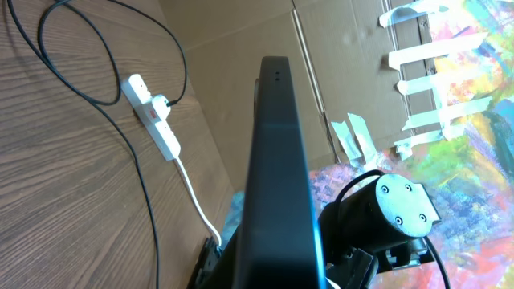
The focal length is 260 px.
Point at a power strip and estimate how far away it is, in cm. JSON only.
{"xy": [152, 109], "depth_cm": 54.4}
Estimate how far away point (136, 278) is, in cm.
41.2
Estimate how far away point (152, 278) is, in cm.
44.4
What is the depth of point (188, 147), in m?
0.78
